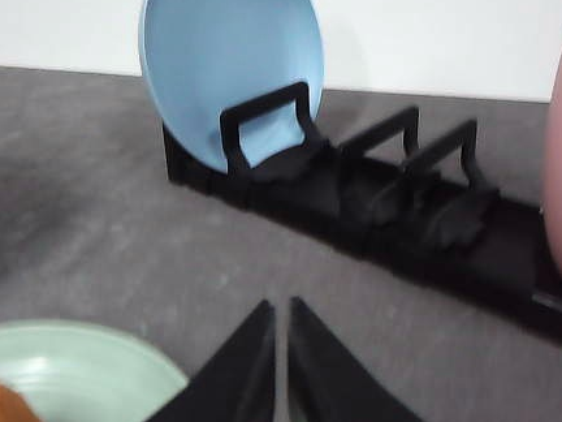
How far is point [163, 70] from me, looking through this camera (inches)? Answer in JSON.
=> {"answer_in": 17.4}
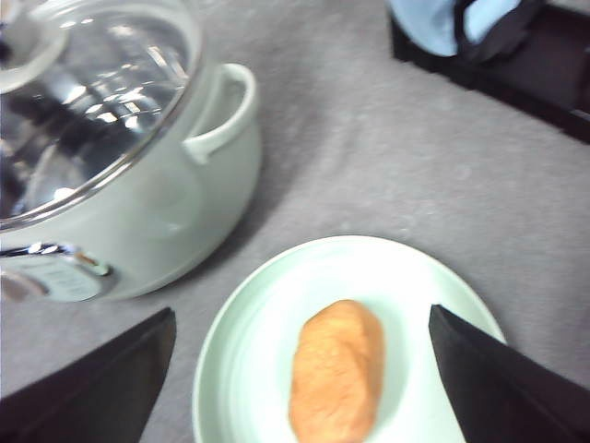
How far is point [3, 57] from me, looking through this camera (inches)? Answer in JSON.
=> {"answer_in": 10.2}
